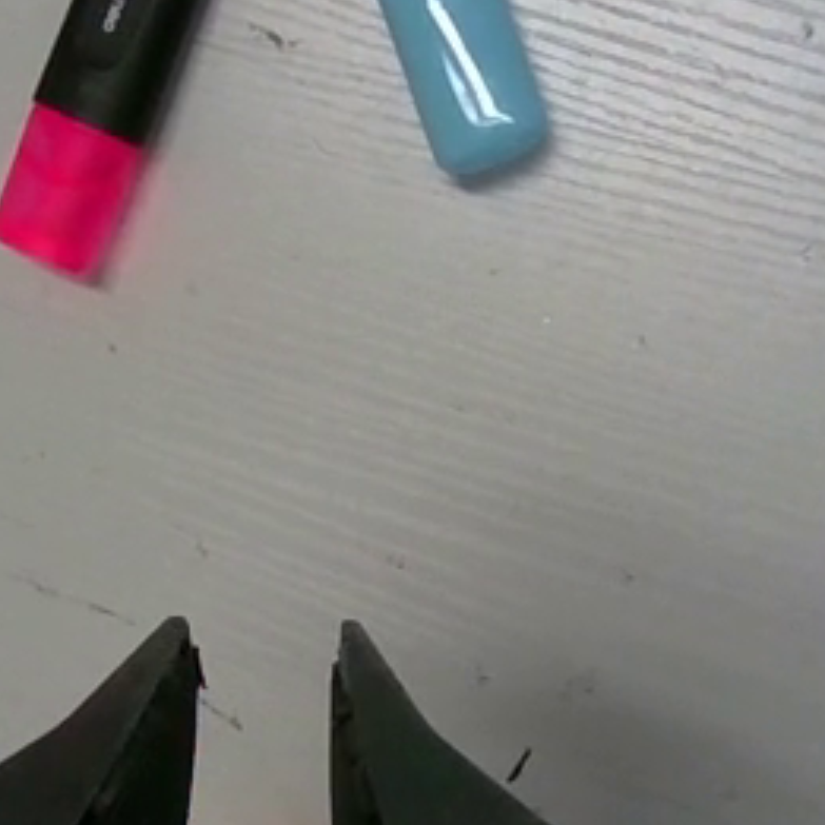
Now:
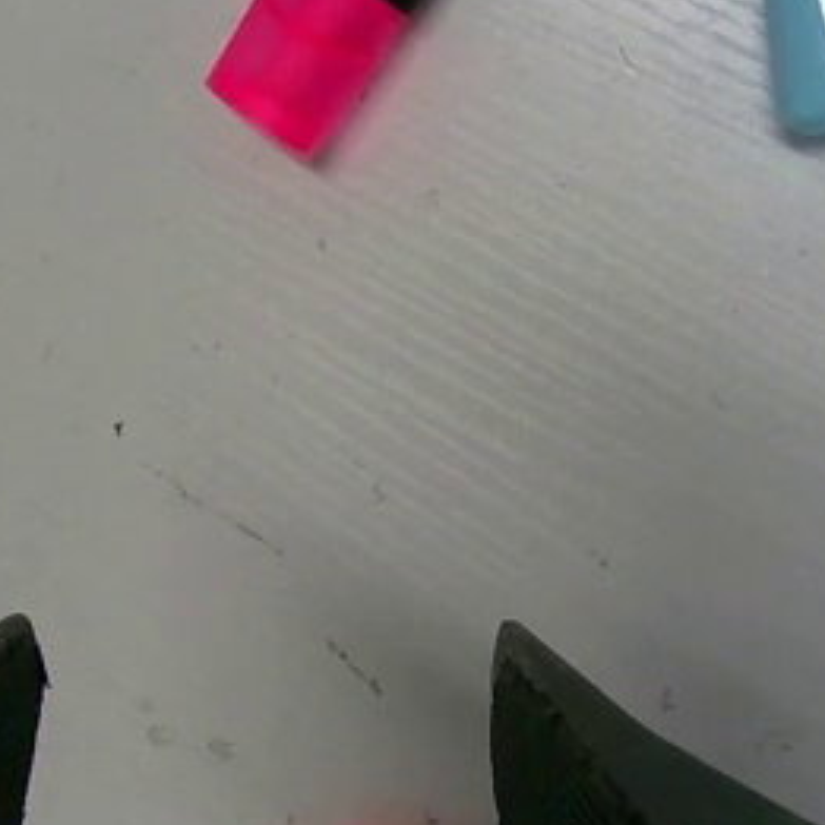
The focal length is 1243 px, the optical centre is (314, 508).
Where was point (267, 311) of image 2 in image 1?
[78, 414]
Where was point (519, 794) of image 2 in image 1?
on the gripper
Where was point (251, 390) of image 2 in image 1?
[78, 485]
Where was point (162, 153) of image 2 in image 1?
out of view
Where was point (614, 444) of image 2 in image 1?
[384, 461]
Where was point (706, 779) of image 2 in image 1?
on the gripper
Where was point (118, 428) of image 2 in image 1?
out of view
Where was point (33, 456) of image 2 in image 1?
out of view
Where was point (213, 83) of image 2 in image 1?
out of view
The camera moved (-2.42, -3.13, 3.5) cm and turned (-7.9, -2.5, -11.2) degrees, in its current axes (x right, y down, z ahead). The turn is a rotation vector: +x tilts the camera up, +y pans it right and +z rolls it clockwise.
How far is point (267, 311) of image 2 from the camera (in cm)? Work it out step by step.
In image 1: (78, 414)
Lens distortion: small
Without the rotation = (78, 414) rotated by (7.9, 2.5, 11.2) degrees = (169, 201)
Parallax in y = 201 - 311 = -110 px
Pixels from centre = 201 - 508 = -307 px
Depth = (focal length * move down - pixels from centre * move ahead) / parallax = (1243 * (-3.13) - (-307) * 3.5) / (-110) = (-3890.59 - (-1074.5)) / (-110) = -2816.09 / (-110) = 25.6 cm
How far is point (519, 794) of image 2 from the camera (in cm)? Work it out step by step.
In image 1: it moves with the camera, so can't triangulate
Estimated depth ~ 12.4 cm
